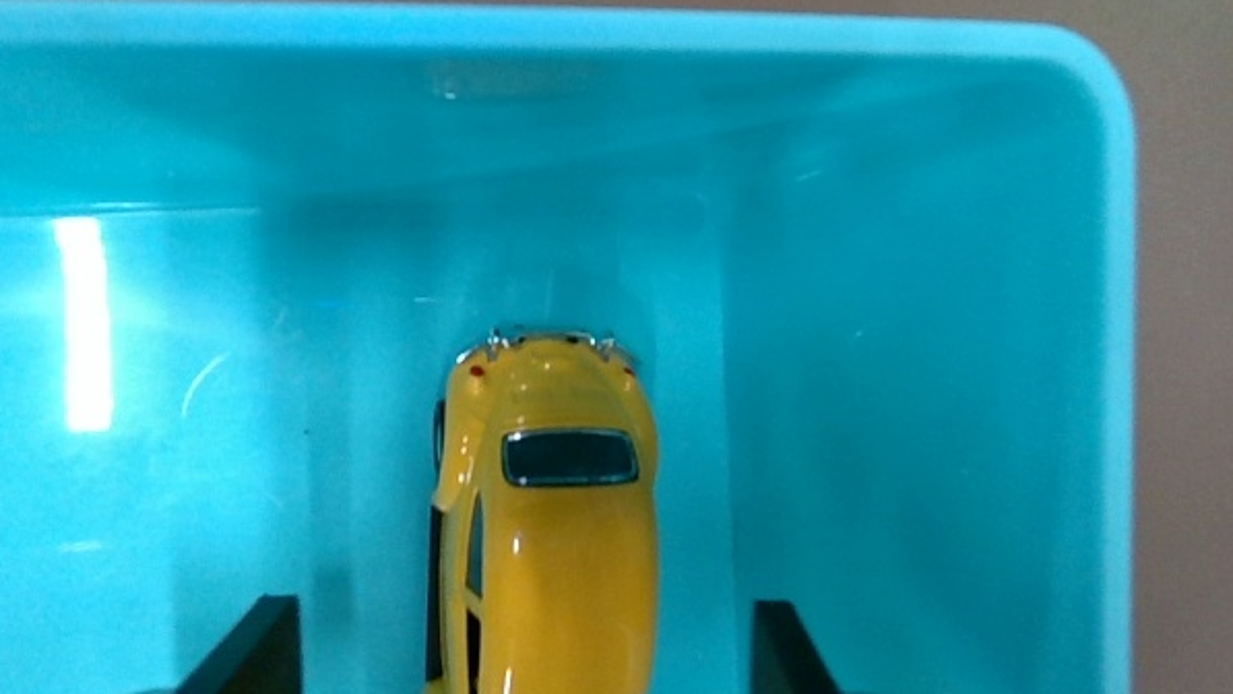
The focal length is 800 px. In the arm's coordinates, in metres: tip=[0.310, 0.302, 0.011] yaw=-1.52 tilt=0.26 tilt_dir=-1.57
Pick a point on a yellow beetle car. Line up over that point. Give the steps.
Yellow beetle car: pixel (542, 612)
Going straight down, the gripper lands at: (528, 619)
Gap right in the picture ~ -0.001 m
Gap up in the picture ~ 0.012 m
Picture right, in the arm's axes = (cos(yaw), sin(yaw)) = (cos(-1.52), sin(-1.52)) = (0.051, -0.999)
Picture up, in the arm's axes = (-sin(yaw), cos(yaw)) = (0.999, 0.051)
Move = gap right * picture right + gap up * picture up = -0.001 * (0.051, -0.999) + 0.012 * (0.999, 0.051) = (0.012, 0.002) m
New position = tip + move = (0.310, 0.302) + (0.012, 0.002) = (0.322, 0.304) m
Distance to move = sqrt(0.012**2 + 0.002**2) = 0.012 m
Lined up before moving (within 0.02 m)? 0.012 < 0.02, so yes
